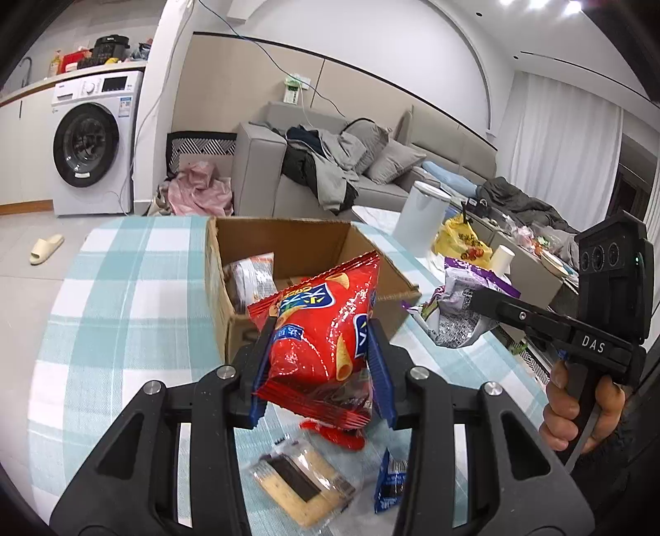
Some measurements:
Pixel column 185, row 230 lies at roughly 0.42 m from the camera.
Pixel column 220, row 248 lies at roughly 0.30 m from the camera.
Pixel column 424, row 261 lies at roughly 0.81 m from the camera.
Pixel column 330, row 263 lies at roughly 0.38 m from the camera.
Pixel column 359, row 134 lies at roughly 1.55 m from the camera.
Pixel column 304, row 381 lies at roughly 0.09 m from the camera.
